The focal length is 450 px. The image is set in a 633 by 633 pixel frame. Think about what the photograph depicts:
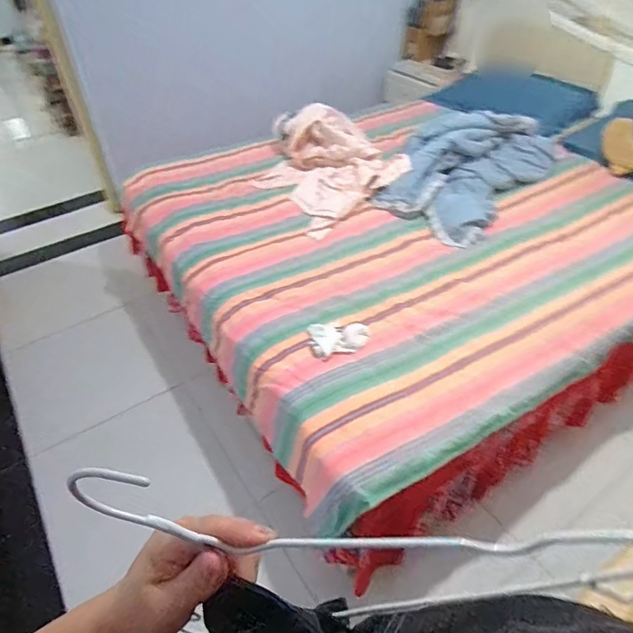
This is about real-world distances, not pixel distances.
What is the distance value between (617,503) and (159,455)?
1.516 meters

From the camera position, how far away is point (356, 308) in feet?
4.485

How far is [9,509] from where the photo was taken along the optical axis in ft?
4.440

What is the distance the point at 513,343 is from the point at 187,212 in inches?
49.31

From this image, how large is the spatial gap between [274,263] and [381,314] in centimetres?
43.8

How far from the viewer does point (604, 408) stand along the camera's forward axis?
1879mm

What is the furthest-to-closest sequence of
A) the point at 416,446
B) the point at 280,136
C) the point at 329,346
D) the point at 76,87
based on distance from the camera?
1. the point at 76,87
2. the point at 280,136
3. the point at 329,346
4. the point at 416,446

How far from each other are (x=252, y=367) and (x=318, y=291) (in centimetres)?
33.4

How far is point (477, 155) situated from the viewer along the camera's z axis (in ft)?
6.092

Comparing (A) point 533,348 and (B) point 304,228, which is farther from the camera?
(B) point 304,228

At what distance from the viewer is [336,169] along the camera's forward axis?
1.911 metres

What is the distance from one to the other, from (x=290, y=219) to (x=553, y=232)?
96.2 cm

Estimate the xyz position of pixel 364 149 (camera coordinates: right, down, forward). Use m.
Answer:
(0.184, -0.645, 1.781)

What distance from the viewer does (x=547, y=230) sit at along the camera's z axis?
5.675 ft

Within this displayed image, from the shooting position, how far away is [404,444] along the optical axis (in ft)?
3.435

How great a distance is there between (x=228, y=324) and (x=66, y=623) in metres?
1.092

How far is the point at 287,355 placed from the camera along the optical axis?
47.69 inches

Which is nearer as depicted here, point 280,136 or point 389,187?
point 389,187

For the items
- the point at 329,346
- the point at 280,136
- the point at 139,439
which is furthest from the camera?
the point at 280,136

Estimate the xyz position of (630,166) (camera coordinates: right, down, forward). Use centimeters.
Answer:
(131.6, -62.7, 199.1)

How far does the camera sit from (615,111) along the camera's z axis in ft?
7.331

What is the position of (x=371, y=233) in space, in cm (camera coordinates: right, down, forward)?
(20.2, -30.4, 168.4)

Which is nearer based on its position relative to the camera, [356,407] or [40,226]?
[356,407]
